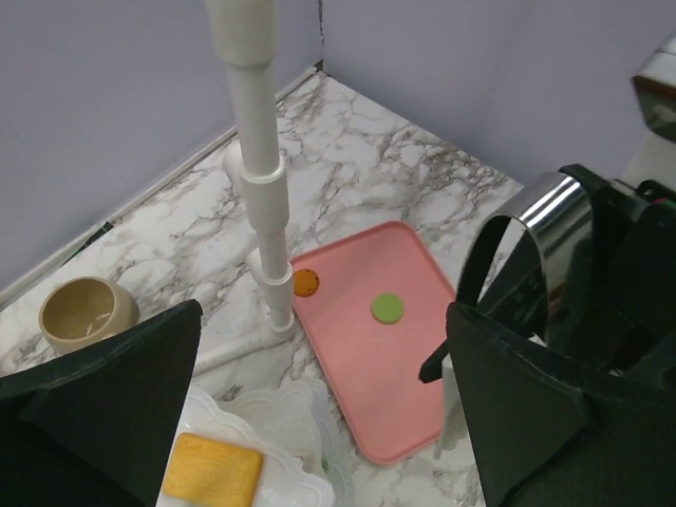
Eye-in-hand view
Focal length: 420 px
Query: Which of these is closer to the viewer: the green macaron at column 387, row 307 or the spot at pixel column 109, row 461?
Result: spot at pixel column 109, row 461
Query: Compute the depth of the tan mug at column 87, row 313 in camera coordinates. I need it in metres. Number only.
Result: 0.523
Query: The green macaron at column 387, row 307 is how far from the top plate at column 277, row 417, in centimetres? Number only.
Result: 26.2
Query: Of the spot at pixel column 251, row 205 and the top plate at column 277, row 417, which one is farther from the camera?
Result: top plate at column 277, row 417
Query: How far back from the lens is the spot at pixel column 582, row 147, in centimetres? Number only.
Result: 64.6
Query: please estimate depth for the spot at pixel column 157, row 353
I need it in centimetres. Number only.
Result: 11.4
